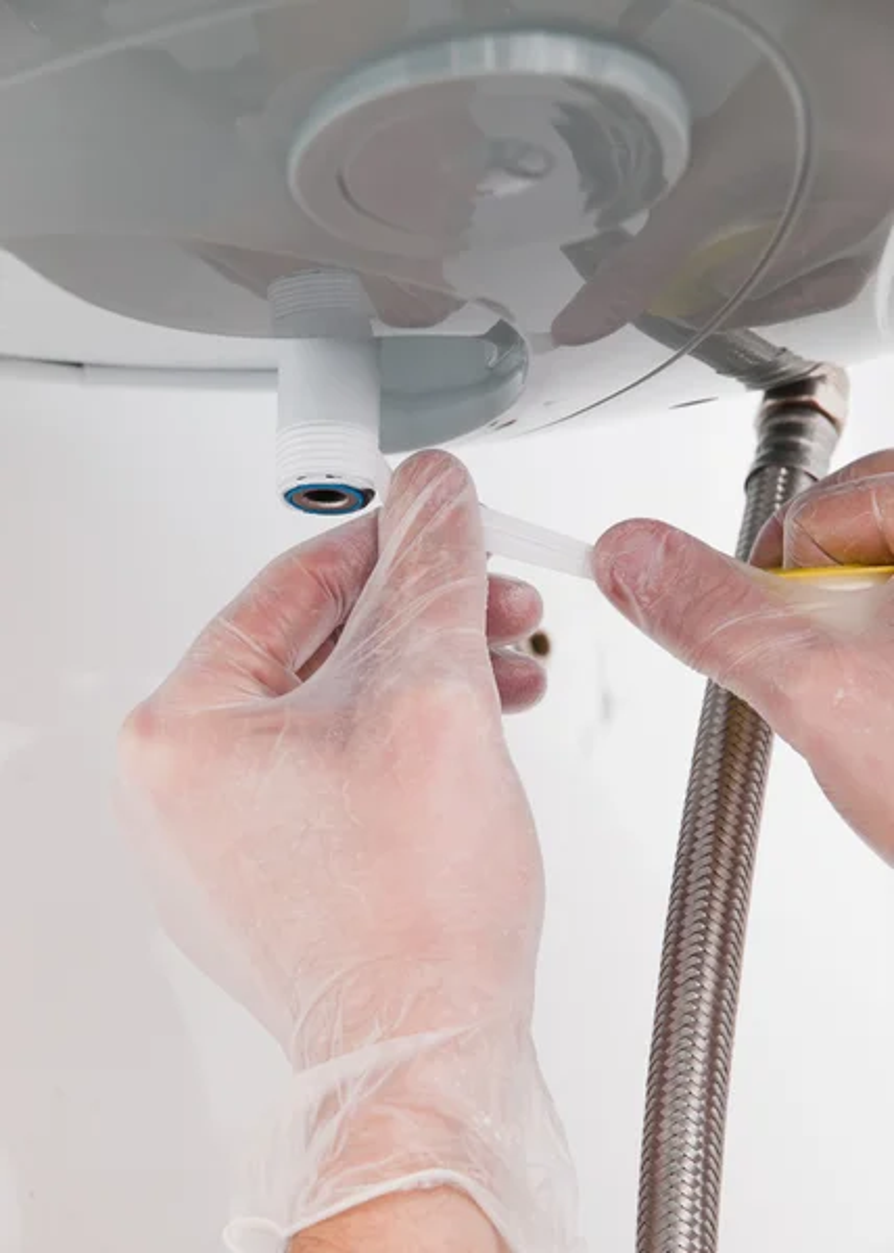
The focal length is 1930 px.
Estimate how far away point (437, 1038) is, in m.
0.347
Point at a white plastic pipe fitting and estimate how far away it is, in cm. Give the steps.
Position in the image: (326, 393)
Edge pixels: (320, 270), (333, 514)
Span in pixels = √((333 − 320)² + (514 − 270)²) = 244 px
True span ≈ 4.8 cm
Distance = focal length × true span / span in pixels = 1930 × 4.8 / 244 = 38.0 cm
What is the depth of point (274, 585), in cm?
39.6
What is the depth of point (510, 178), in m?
0.311
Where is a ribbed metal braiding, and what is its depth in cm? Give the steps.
Position in the image: (713, 913)
Edge pixels: (663, 1251), (782, 418)
Span in pixels = √((782 − 663)² + (1251 − 418)²) = 841 px
True span ≈ 18.3 cm
Distance = focal length × true span / span in pixels = 1930 × 18.3 / 841 = 42.0 cm
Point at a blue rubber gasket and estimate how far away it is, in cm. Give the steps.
Position in the image: (335, 512)
Edge pixels: (285, 498), (370, 500)
Span in pixels = √((370 − 285)² + (500 − 498)²) = 85 px
True span ≈ 1.8 cm
Distance = focal length × true span / span in pixels = 1930 × 1.8 / 85 = 40.9 cm
